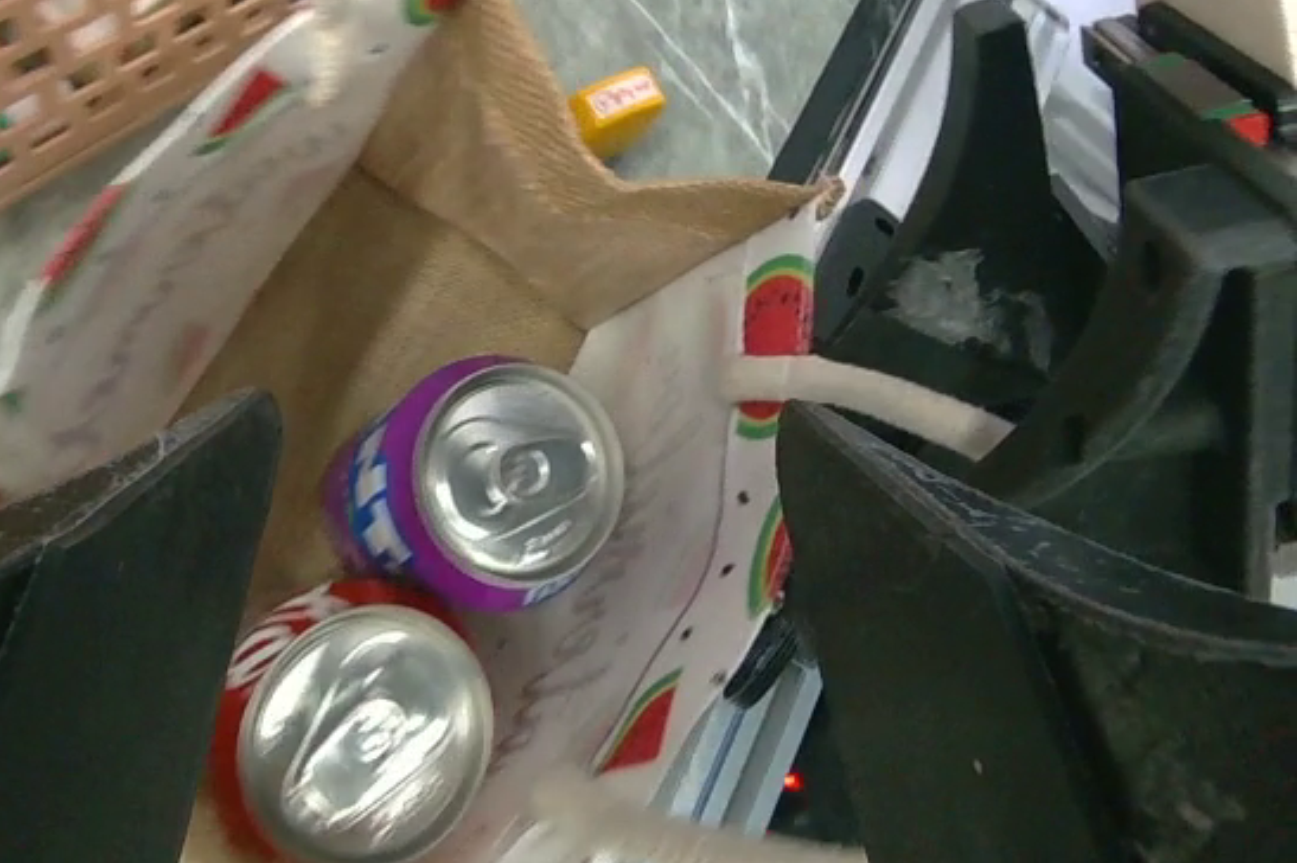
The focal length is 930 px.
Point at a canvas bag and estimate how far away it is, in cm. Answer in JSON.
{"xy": [382, 205], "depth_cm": 34.8}
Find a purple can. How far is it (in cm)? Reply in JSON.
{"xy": [477, 489], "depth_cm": 22.2}
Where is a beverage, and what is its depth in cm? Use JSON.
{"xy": [352, 743], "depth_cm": 19.7}
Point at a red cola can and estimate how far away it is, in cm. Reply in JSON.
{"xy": [356, 596], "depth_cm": 21.2}
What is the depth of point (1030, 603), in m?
0.075
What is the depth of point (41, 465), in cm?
18.0
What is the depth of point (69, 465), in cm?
22.0
